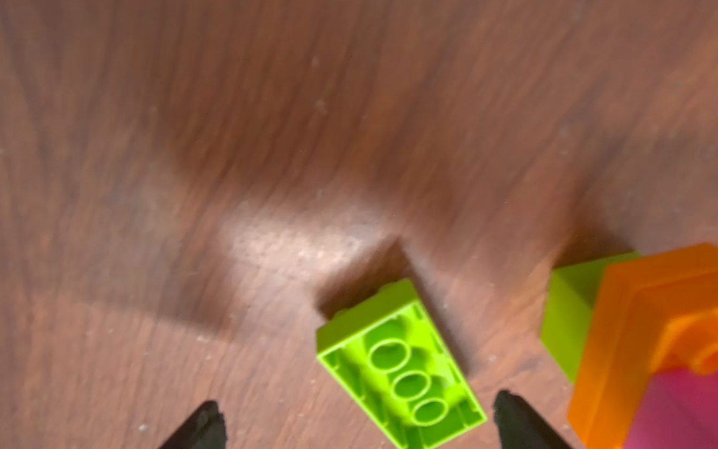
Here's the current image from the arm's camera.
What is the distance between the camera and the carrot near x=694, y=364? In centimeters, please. About 8.2 centimeters.
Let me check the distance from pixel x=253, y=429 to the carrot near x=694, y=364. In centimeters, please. Roughly 13.9 centimeters in a straight line.
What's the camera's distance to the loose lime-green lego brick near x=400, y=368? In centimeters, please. Roughly 12.1 centimeters.
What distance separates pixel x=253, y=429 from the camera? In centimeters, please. Roughly 14.4 centimeters from the viewpoint.
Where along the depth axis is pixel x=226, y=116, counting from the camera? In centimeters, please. I'd say 8.8 centimeters.
